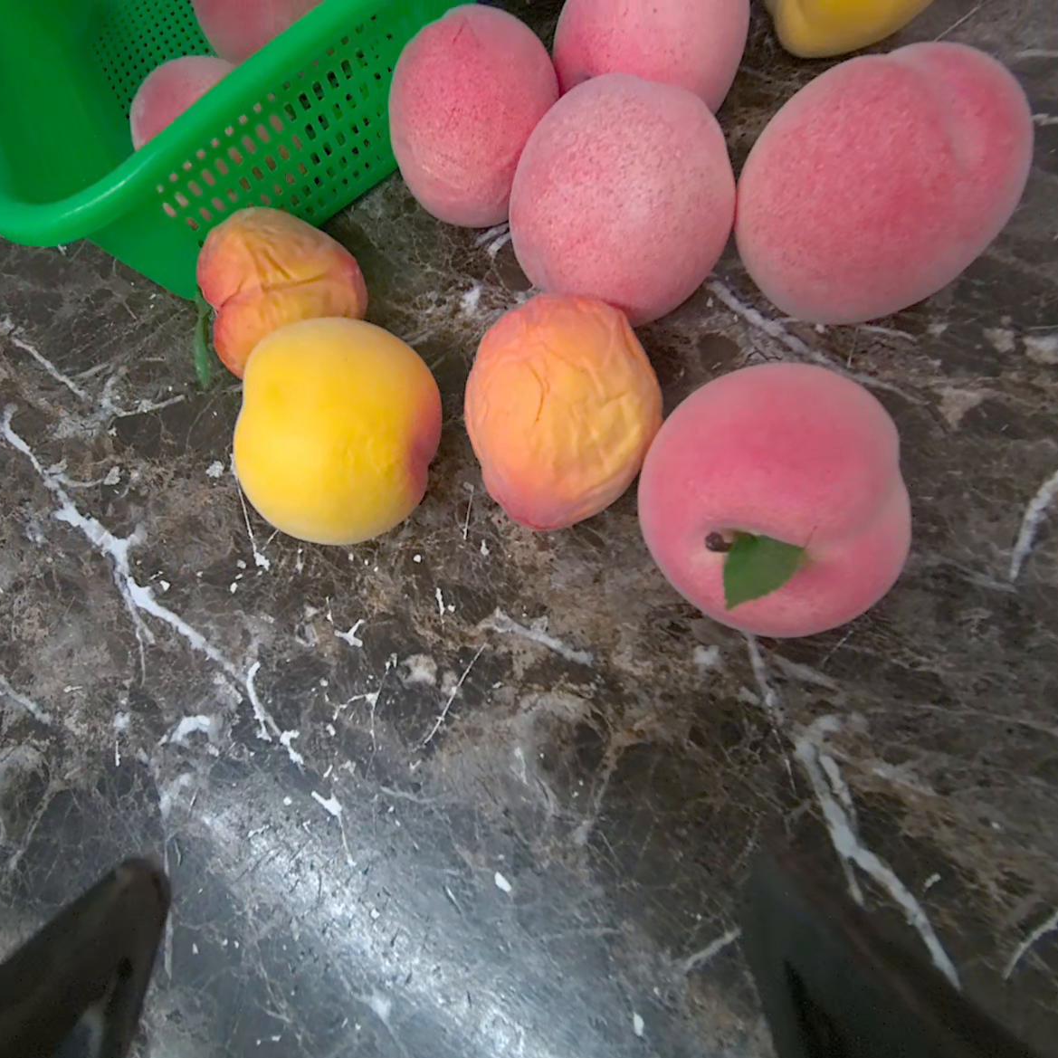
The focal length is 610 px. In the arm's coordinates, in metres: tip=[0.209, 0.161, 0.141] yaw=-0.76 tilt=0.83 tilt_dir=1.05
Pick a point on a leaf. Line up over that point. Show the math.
Leaf: at (762, 563)
Going straight down, the gripper lands at: (558, 820)
Offset right in the picture ≈ 0.064 m
Offset up in the picture ≈ 0.063 m
Picture right, in the arm's axes = (cos(yaw), sin(yaw)) = (cos(-0.76), sin(-0.76)) = (0.725, -0.689)
Picture up, in the arm's axes = (-sin(yaw), cos(yaw)) = (0.689, 0.725)
Move = offset right × picture right + offset up × picture up = 0.064 × (0.725, -0.689) + 0.063 × (0.689, 0.725) = (0.090, 0.002) m
Goal = tip + move = (0.209, 0.161) + (0.090, 0.002) = (0.299, 0.163) m
Length of the move = √(0.090² + 0.002²) = 0.090 m
Lined up before moving (within 0.02 m)? 0.090 ≥ 0.02, so no
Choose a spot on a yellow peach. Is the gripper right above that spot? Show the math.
Yellow peach: at (563, 397)
Going straight down, the gripper lands at: (558, 820)
Offset right in the picture ≈ 0.014 m
Offset up in the picture ≈ 0.118 m
Picture right, in the arm's axes = (cos(yaw), sin(yaw)) = (cos(-0.76), sin(-0.76)) = (0.725, -0.689)
Picture up, in the arm's axes = (-sin(yaw), cos(yaw)) = (0.689, 0.725)
Move = offset right × picture right + offset up × picture up = 0.014 × (0.725, -0.689) + 0.118 × (0.689, 0.725) = (0.091, 0.076) m
Goal = tip + move = (0.209, 0.161) + (0.091, 0.076) = (0.300, 0.237) m
Length of the move = √(0.091² + 0.076²) = 0.119 m
Lined up (within 0.02 m)? 0.119 ≥ 0.02, so no
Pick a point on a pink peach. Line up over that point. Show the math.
Pink peach: at (882, 175)
Going straight down, the gripper lands at: (558, 820)
Offset right in the picture ≈ 0.112 m
Offset up in the picture ≈ 0.171 m
Picture right, in the arm's axes = (cos(yaw), sin(yaw)) = (cos(-0.76), sin(-0.76)) = (0.725, -0.689)
Picture up, in the arm's axes = (-sin(yaw), cos(yaw)) = (0.689, 0.725)
Move = offset right × picture right + offset up × picture up = 0.112 × (0.725, -0.689) + 0.171 × (0.689, 0.725) = (0.199, 0.047) m
Goal = tip + move = (0.209, 0.161) + (0.199, 0.047) = (0.408, 0.208) m
Length of the move = √(0.199² + 0.047²) = 0.204 m
Lined up before moving (within 0.02 m)? 0.204 ≥ 0.02, so no
